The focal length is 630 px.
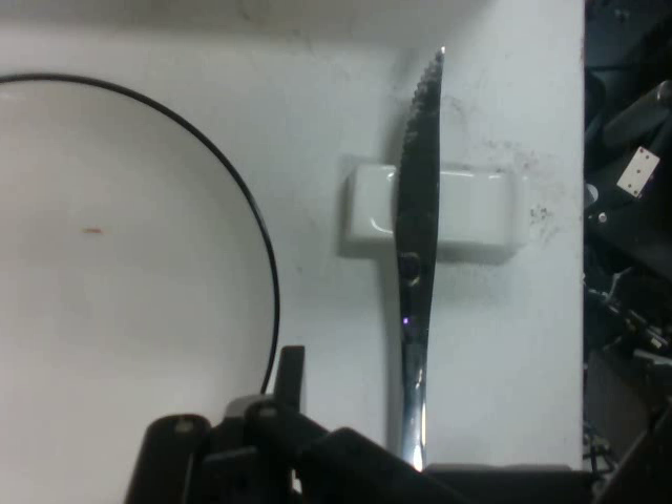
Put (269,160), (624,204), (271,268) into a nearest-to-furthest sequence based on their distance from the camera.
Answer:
(271,268), (269,160), (624,204)

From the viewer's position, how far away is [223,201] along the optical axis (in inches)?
10.33

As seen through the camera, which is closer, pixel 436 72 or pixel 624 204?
pixel 436 72

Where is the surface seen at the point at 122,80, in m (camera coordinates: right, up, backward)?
(-0.092, 0.074, -0.276)

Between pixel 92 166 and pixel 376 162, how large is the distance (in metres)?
0.12

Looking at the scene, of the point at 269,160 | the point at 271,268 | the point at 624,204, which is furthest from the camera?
the point at 624,204

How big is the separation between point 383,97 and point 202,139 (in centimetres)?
8.6

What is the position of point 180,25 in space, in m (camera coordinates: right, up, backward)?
(-0.069, 0.099, -0.281)

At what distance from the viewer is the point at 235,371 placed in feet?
0.84

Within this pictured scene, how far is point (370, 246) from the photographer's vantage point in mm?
270

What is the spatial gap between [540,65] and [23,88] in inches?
8.60

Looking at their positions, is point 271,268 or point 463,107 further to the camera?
point 463,107

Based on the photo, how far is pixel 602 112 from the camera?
0.71 meters

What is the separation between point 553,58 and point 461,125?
53 mm

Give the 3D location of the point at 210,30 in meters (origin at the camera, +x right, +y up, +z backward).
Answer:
(-0.056, 0.097, -0.282)

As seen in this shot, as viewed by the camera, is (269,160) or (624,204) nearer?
(269,160)

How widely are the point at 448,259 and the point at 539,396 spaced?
0.07 metres

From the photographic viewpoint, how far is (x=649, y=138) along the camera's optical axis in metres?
0.61

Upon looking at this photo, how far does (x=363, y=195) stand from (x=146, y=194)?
0.09 metres

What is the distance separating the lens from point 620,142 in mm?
670

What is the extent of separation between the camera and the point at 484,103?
11.15 inches

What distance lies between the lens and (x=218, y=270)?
0.26 m

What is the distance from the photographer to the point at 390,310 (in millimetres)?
267
